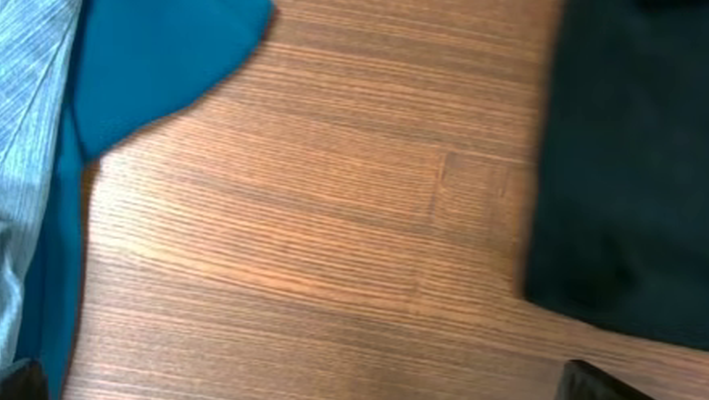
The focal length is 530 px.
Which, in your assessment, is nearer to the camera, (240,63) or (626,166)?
(240,63)

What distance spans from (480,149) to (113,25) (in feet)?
0.70

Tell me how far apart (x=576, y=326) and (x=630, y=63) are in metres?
0.16

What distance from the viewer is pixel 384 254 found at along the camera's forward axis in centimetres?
29.6

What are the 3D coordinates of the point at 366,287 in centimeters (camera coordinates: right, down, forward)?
(0.6, 4.9, 29.4)

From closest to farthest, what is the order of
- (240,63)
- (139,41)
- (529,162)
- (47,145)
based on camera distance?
(47,145), (139,41), (240,63), (529,162)

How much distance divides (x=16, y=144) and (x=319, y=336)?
0.606ft

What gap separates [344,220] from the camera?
294 millimetres

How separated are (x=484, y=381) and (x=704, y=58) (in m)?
0.23

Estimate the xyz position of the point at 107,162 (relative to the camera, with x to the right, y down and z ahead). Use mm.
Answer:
(-137, -21, 277)

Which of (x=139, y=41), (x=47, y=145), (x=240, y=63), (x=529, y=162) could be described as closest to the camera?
(x=47, y=145)

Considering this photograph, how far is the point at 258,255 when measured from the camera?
0.940 feet

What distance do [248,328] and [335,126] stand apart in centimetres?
12.2

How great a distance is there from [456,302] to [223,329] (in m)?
0.13

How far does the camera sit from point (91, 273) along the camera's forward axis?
27.3 centimetres

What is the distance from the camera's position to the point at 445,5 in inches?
12.12

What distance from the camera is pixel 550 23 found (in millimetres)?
316

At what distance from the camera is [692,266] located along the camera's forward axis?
31.9 centimetres

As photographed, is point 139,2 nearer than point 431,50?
Yes

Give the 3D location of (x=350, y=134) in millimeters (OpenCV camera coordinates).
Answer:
(-3, -37, 297)

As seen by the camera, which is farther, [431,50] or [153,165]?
[431,50]

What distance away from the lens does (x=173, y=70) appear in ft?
0.90

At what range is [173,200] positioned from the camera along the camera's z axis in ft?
0.92
